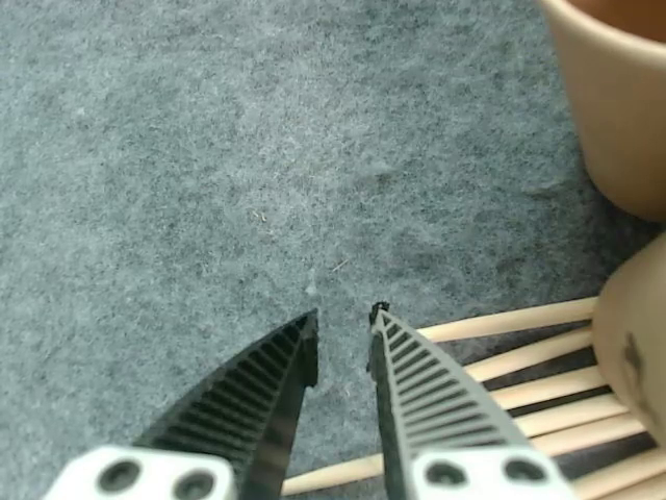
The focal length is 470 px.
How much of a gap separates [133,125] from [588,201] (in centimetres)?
17.1

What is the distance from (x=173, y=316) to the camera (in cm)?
17.4

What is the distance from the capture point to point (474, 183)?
0.152 meters

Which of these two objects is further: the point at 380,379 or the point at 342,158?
the point at 342,158

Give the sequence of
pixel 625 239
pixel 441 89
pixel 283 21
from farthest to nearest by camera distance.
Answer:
pixel 283 21 > pixel 441 89 > pixel 625 239

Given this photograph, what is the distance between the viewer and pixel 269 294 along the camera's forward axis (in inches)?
6.48

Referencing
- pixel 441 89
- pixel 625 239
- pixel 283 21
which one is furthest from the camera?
pixel 283 21

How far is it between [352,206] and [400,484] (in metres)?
0.100

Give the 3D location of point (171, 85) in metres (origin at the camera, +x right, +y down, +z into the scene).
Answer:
(-0.066, -0.066, 0.192)

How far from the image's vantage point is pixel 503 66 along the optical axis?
0.512 feet

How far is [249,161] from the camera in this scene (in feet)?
0.578

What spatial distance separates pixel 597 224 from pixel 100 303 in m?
0.177

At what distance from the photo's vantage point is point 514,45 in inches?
6.15

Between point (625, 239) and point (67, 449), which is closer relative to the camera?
point (625, 239)

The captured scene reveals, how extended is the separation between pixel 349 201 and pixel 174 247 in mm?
70

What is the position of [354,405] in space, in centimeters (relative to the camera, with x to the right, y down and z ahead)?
(0.7, 5.0, 15.0)

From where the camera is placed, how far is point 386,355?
10.4 cm

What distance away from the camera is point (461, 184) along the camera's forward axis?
15.3cm

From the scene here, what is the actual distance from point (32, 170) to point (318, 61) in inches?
5.25

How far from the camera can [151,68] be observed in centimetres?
19.7

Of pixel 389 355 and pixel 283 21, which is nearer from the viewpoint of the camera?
pixel 389 355

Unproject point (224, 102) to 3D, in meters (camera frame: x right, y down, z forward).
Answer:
(-0.042, -0.057, 0.184)

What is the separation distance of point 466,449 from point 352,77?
13.3 cm
